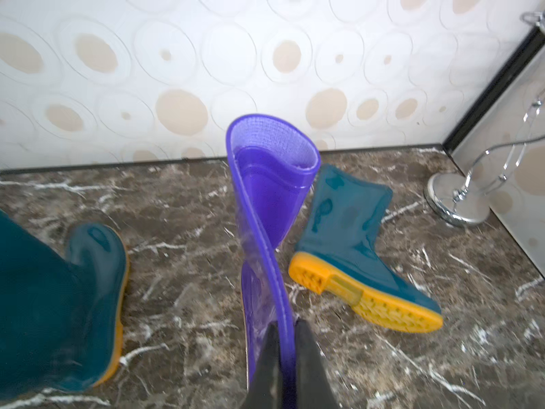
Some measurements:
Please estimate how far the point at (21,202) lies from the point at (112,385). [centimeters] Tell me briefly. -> The 3D distance between the point at (21,202) and the point at (112,385) comes to 39.8cm.
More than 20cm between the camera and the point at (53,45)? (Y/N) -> Y
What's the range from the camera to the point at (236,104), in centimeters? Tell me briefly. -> The range from the camera to the point at (236,104) is 51.8cm.
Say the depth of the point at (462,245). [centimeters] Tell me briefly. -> The camera is separated from the point at (462,245) by 47.4cm.
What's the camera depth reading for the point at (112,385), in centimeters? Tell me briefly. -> The z-distance from the camera to the point at (112,385) is 33.1cm.
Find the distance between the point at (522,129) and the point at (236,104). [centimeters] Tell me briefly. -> A string stretched from the point at (522,129) to the point at (236,104) would measure 68.3cm.
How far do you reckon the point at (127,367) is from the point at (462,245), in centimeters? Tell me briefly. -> The 3D distance between the point at (127,367) and the point at (462,245) comes to 64.9cm.
